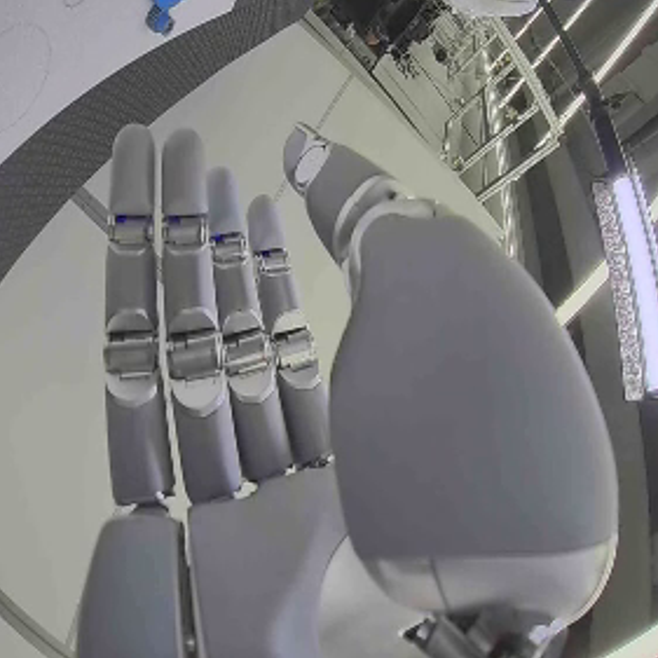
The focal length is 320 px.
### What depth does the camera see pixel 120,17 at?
It's 17.4 cm away.

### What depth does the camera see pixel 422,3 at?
It's 132.1 cm away.

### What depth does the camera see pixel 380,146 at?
It's 122.3 cm away.

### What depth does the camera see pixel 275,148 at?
It's 113.7 cm away.

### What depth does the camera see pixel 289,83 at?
It's 111.9 cm away.

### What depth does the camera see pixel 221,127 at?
It's 104.4 cm away.

